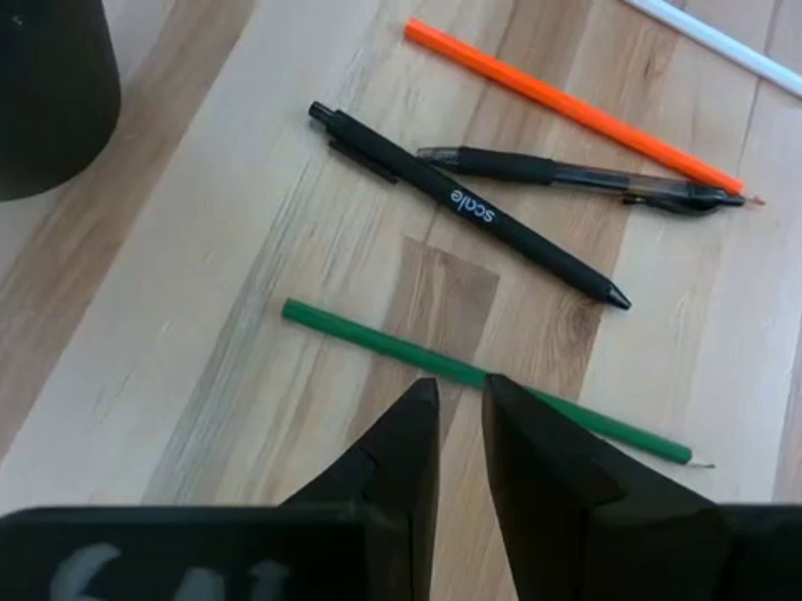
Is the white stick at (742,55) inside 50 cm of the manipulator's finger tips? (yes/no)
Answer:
yes
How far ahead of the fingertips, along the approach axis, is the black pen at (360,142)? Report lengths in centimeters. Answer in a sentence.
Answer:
The remaining forward travel before the fingers are even with the black pen at (360,142) is 12.0 cm.
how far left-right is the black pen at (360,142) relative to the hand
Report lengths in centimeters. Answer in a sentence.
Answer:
The off-center distance of the black pen at (360,142) from the gripper centerline is 2.9 cm left.
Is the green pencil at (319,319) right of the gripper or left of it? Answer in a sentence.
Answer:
In the photo, the green pencil at (319,319) is found to the left of the gripper.
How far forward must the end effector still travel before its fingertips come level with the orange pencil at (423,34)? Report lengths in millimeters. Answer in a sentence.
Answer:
The fingertips would come level with the orange pencil at (423,34) after a forward move of 156 mm.
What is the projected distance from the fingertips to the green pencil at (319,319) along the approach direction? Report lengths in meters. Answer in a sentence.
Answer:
The approach-axis offset between the TCP and the green pencil at (319,319) is 0.085 m.
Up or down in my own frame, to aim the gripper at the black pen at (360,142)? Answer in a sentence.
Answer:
For pointing at the black pen at (360,142), the required vertical shift in the end effector's frame is up.
